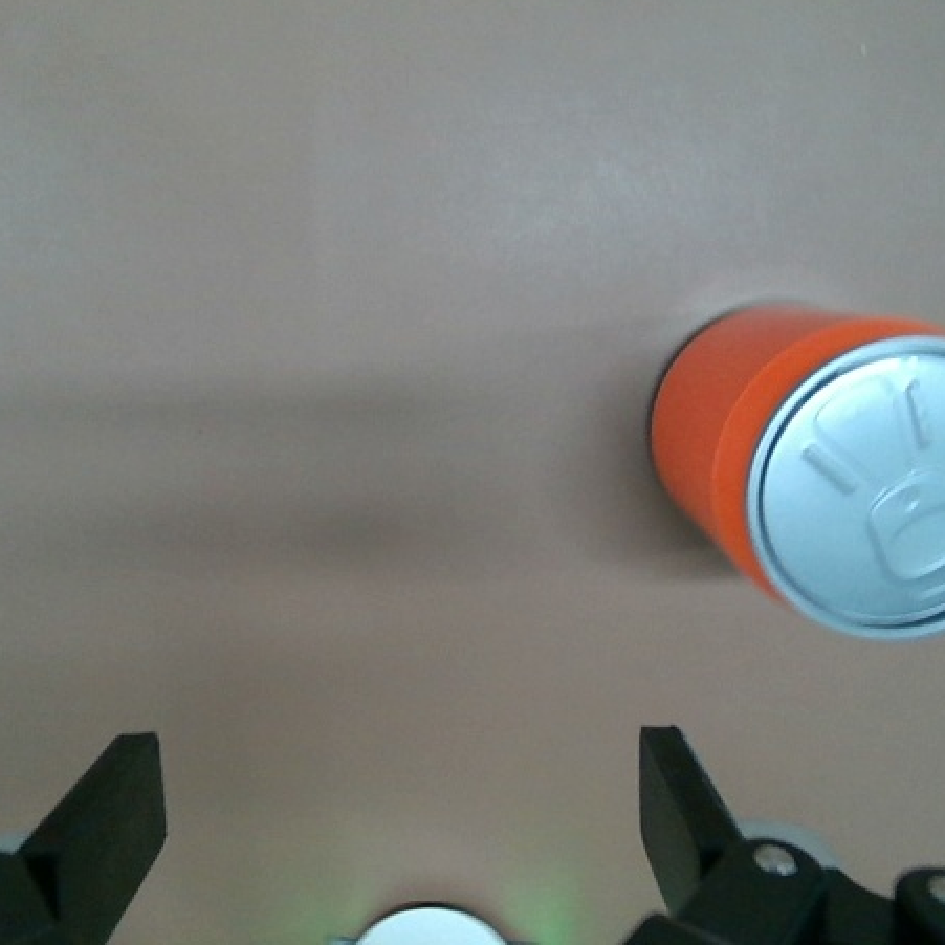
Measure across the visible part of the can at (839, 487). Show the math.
True span ≈ 16.5 cm
Endpoints: (782, 598), (926, 323)
Apparent span = sqrt((926 - 782)^2 + (598 - 323)^2) = 310 px
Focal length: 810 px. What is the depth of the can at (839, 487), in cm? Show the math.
Distance = focal length * true span / apparent span = 810 * 16.5 / 310 = 43.1 cm
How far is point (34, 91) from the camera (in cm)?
59.1
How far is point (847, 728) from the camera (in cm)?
66.9
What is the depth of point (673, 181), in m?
0.590
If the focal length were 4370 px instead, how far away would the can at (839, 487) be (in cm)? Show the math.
Distance = focal length * true span / apparent span = 4370 * 16.5 / 310 = 232.6 cm
